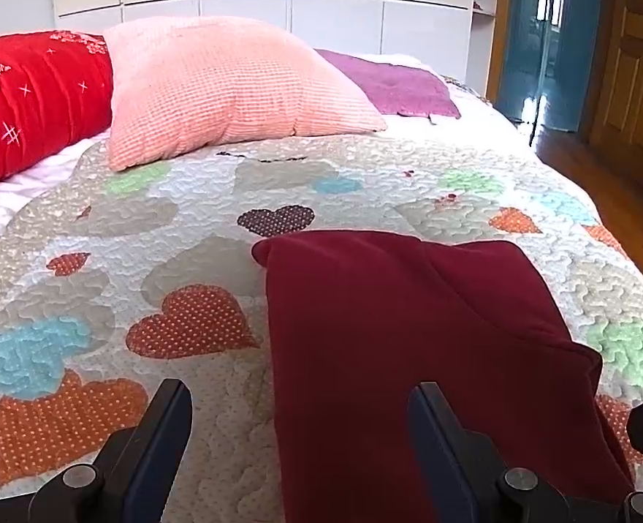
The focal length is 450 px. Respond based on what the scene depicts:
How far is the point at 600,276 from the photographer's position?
39.5cm

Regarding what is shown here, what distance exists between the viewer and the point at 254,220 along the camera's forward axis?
1.510 feet

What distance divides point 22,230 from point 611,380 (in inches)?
23.39

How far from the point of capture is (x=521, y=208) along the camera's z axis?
503mm

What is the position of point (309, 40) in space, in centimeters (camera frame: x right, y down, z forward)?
(-4.6, -103.7, 193.7)

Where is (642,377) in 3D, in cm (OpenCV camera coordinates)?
(25.7, 8.7, 28.2)

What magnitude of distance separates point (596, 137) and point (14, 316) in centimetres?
327.2

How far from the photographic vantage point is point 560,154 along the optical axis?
247.7 cm

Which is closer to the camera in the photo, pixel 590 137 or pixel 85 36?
pixel 85 36

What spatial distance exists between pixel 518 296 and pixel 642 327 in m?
0.184

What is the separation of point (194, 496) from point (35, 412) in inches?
5.02

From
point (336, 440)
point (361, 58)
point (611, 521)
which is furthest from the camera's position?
point (361, 58)

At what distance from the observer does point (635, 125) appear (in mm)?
2166

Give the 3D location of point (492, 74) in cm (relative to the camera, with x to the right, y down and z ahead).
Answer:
(109.0, -118.9, 255.0)

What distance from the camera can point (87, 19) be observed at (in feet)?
6.173

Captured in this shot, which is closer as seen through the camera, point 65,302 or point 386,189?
point 65,302

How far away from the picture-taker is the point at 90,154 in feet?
1.955

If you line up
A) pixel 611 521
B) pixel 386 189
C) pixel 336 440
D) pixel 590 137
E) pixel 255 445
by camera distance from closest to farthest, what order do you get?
1. pixel 611 521
2. pixel 336 440
3. pixel 255 445
4. pixel 386 189
5. pixel 590 137

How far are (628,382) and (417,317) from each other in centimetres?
19.4

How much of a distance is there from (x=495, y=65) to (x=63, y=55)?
259.9 centimetres

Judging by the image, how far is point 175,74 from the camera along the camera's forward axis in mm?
555

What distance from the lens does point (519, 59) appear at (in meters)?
2.684

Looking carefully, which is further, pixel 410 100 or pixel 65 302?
pixel 410 100
